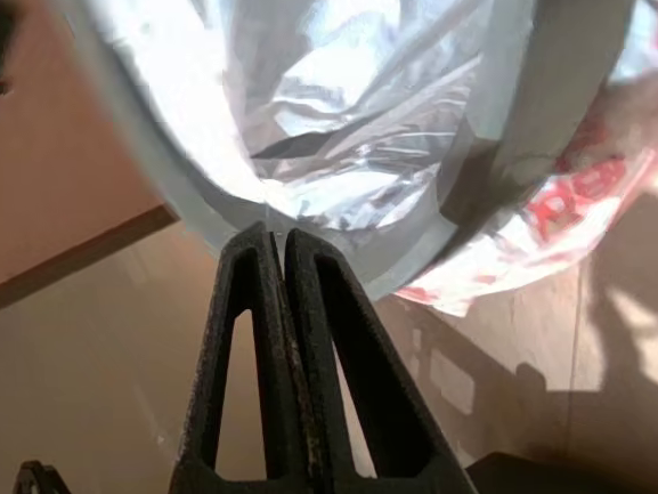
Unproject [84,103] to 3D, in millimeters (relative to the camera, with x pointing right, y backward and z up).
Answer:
(-216, -623, 126)

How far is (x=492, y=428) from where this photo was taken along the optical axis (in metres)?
0.74

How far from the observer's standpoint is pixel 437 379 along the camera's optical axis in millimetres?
814

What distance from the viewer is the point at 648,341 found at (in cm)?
50.4

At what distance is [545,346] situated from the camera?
0.60 metres

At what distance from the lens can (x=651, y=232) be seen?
0.46 m

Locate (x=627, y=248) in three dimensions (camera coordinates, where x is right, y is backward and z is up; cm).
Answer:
(18.2, -48.4, -0.2)

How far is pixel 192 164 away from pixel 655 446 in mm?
422

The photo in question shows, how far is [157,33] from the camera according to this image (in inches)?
10.72

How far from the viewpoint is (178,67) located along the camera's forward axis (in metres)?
0.27

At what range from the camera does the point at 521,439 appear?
2.275ft

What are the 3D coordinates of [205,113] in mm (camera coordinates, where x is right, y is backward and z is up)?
(-47, -268, 49)

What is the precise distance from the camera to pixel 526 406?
66.0 cm
